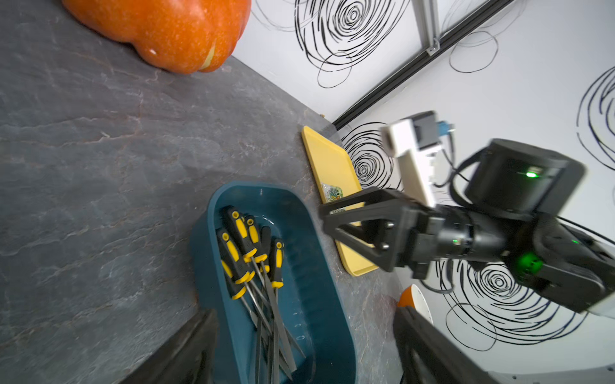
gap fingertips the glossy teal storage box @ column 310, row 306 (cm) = 23
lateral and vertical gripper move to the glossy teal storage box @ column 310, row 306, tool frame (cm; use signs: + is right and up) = (1, -18)
